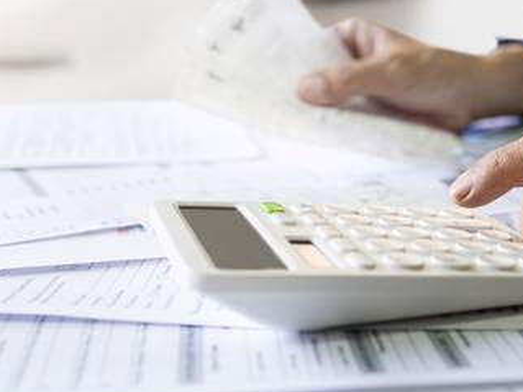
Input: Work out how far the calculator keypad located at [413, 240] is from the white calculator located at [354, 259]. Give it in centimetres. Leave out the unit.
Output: 4.3
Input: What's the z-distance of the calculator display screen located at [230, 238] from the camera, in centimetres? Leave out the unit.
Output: 50.5
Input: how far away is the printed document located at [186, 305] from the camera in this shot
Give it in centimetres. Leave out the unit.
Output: 50.7
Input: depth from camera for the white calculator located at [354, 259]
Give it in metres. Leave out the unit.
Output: 0.485
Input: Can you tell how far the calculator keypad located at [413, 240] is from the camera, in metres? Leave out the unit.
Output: 0.522
